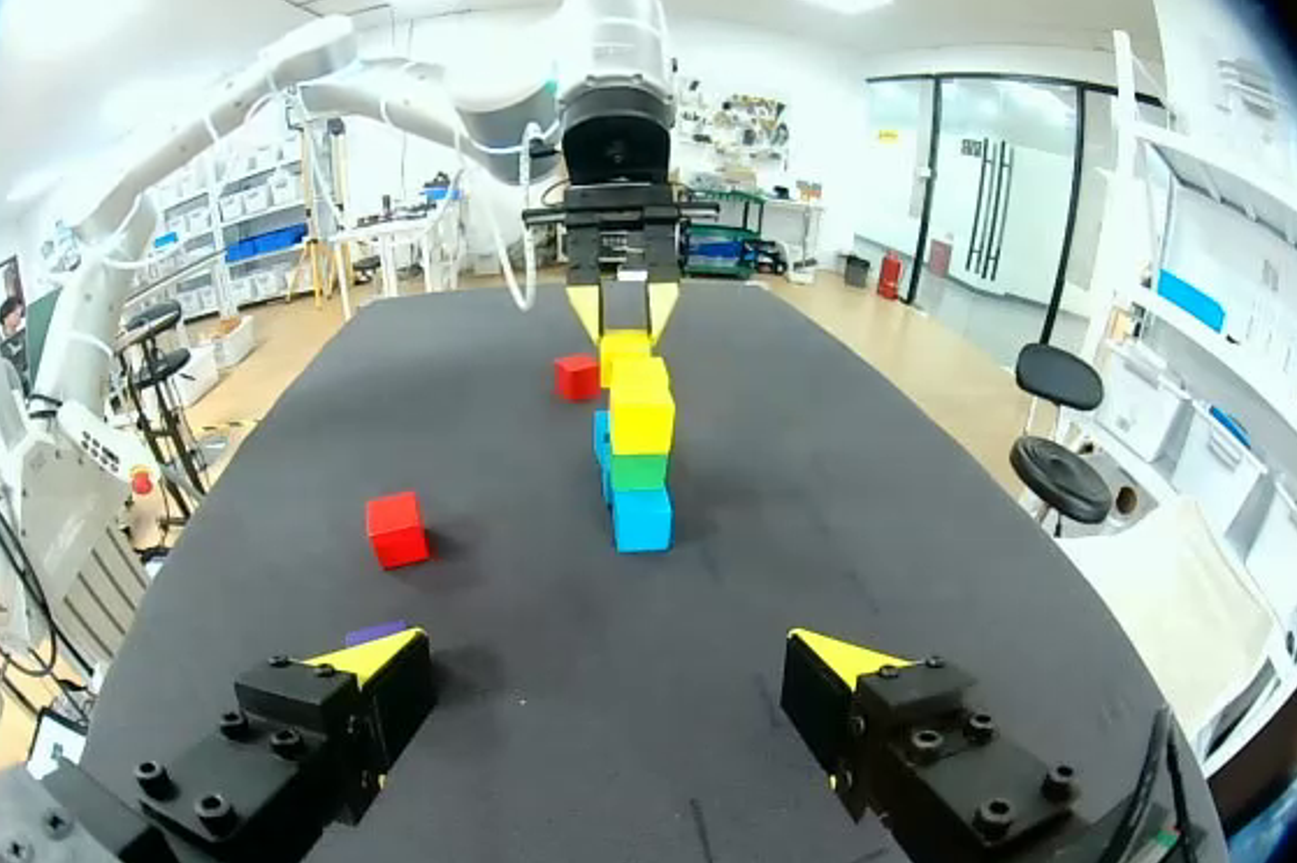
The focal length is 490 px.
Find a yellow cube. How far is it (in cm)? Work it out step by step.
Pixel: (643, 411)
Edges: (642, 381), (642, 453)
Size in the image = 453 − 381 = 72 px
True size ≈ 3.8 cm
Distance = focal length × true size / size in the image = 490 × 3.8 / 72 = 25.9 cm
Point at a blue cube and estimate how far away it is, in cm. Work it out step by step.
Pixel: (639, 511)
Edges: (613, 520), (671, 520)
Size in the image = 671 − 613 = 58 px
True size ≈ 3.2 cm
Distance = focal length × true size / size in the image = 490 × 3.2 / 58 = 27.0 cm
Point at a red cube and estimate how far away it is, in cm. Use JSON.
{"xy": [395, 530], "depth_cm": 24.6}
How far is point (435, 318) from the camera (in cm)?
61.2
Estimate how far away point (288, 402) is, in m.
0.422
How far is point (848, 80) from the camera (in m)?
3.305
